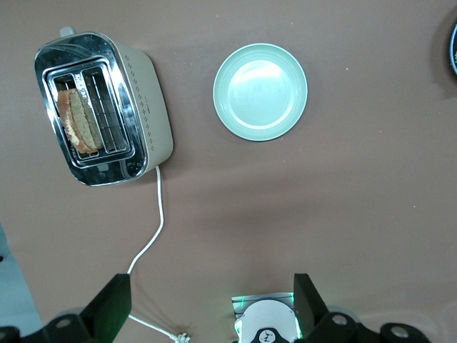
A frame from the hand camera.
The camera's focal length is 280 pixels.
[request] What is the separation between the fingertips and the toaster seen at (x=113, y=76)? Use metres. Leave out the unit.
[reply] 0.398
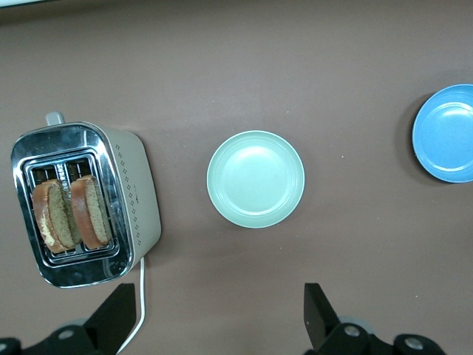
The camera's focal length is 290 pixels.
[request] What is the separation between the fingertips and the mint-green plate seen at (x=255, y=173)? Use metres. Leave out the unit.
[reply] 0.440
